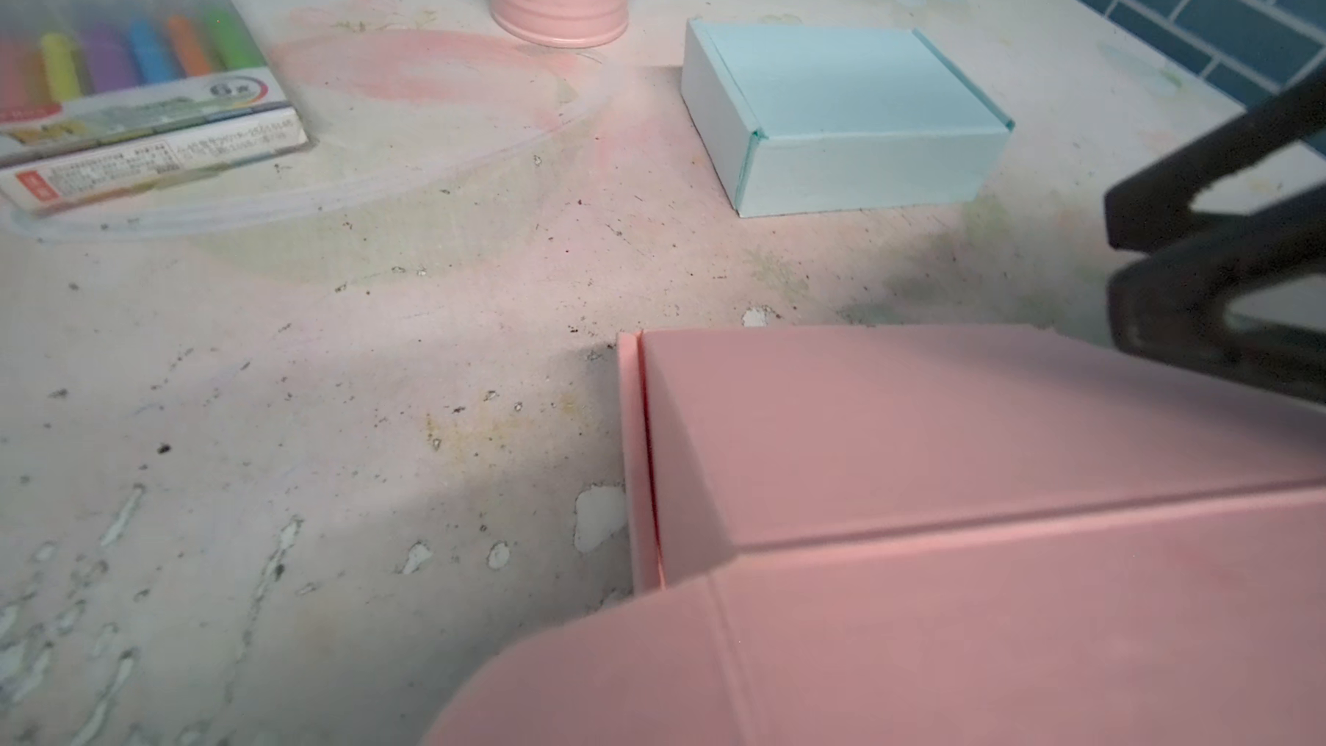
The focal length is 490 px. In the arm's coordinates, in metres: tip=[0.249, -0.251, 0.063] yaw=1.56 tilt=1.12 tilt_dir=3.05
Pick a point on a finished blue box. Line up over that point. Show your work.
Finished blue box: at (839, 115)
Spot straight below the gripper: (646, 671)
Gap right in the picture ≈ 0.080 m
Gap up in the picture ≈ 0.212 m
Picture right, in the arm's axes = (cos(yaw), sin(yaw)) = (cos(1.56), sin(1.56)) = (0.011, 1.000)
Picture up, in the arm's axes = (-sin(yaw), cos(yaw)) = (-1.000, 0.011)
Move = gap right * picture right + gap up * picture up = 0.080 * (0.011, 1.000) + 0.212 * (-1.000, 0.011) = (-0.211, 0.082) m
Goal = tip + move = (0.249, -0.251) + (-0.211, 0.082) = (0.038, -0.169) m
Length of the move = sqrt((-0.211)^2 + 0.082^2) = 0.226 m
Already lined up (within 0.02 m)? 0.226 >= 0.02, so no
